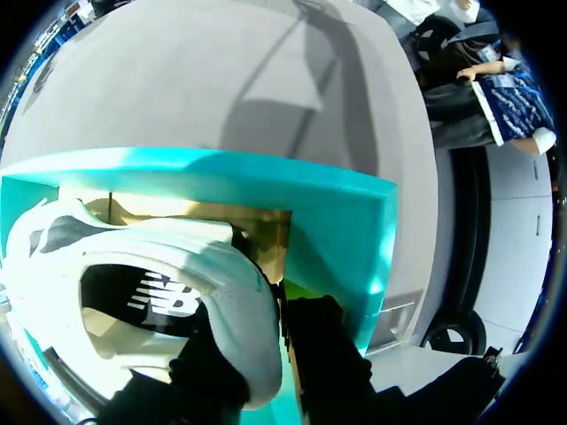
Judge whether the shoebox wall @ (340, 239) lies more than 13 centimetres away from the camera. No
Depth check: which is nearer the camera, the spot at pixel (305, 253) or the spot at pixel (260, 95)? Looks like the spot at pixel (305, 253).
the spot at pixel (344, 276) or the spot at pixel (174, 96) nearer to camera The spot at pixel (344, 276) is in front.
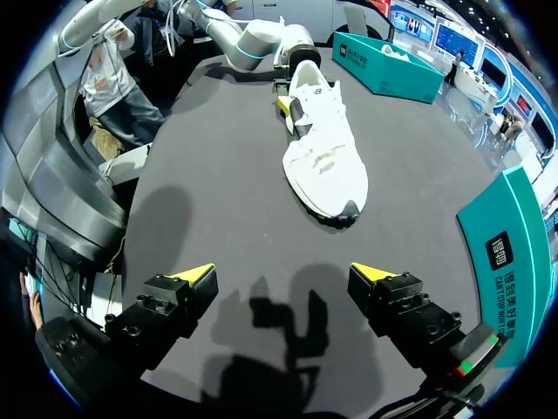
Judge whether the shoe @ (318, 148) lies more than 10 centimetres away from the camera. Yes
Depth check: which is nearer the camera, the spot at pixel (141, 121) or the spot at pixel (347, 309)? Looks like the spot at pixel (347, 309).
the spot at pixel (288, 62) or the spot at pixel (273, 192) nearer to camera The spot at pixel (273, 192) is in front.
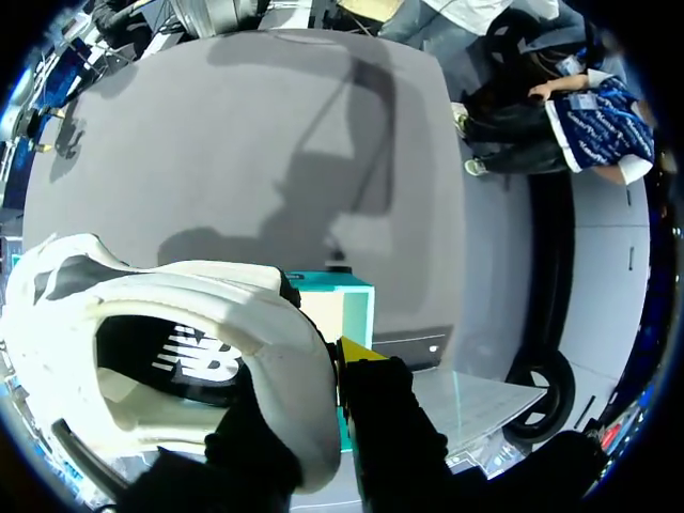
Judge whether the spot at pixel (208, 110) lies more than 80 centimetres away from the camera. No
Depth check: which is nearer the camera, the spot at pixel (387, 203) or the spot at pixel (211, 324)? Looks like the spot at pixel (211, 324).
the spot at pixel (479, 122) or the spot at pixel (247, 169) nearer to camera The spot at pixel (247, 169) is in front.
